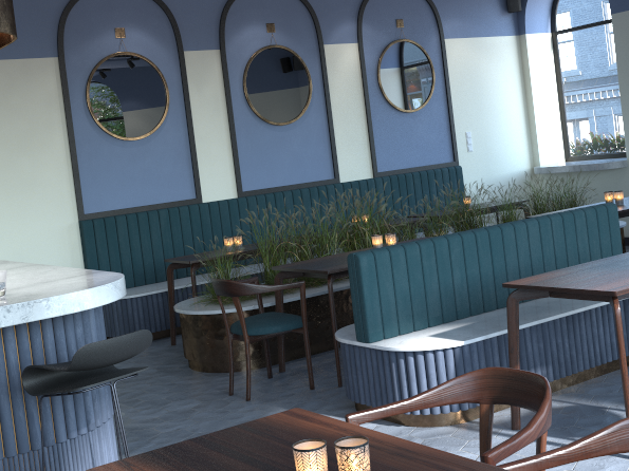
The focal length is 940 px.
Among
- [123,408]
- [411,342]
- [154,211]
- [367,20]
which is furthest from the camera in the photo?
[367,20]

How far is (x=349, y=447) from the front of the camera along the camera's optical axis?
2.13 metres

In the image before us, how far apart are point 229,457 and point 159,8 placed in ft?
23.8

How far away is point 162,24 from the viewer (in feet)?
29.9

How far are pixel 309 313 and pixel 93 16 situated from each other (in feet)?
12.1

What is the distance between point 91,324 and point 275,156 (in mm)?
5934

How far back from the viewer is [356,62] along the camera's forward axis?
34.3 feet

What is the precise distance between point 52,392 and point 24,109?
543 cm

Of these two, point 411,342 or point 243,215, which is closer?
point 411,342

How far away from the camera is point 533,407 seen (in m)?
2.89

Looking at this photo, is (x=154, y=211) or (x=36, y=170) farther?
(x=154, y=211)

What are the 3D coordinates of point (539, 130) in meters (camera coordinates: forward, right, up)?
(11.97, 2.86, 1.34)

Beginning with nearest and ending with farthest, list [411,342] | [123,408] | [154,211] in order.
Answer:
[411,342]
[123,408]
[154,211]

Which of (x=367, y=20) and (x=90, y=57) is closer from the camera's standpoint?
(x=90, y=57)

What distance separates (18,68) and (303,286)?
12.8 ft

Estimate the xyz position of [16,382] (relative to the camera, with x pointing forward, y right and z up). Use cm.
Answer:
(377, -120, -59)

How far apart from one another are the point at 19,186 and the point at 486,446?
6.29m

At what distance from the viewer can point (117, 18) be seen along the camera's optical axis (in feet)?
29.0

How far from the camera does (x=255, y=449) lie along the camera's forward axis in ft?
8.46

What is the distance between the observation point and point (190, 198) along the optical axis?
930cm

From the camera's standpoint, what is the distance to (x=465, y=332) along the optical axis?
5.22m

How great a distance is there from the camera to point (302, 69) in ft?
32.9

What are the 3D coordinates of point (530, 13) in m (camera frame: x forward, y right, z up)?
(11.82, 2.72, 2.81)
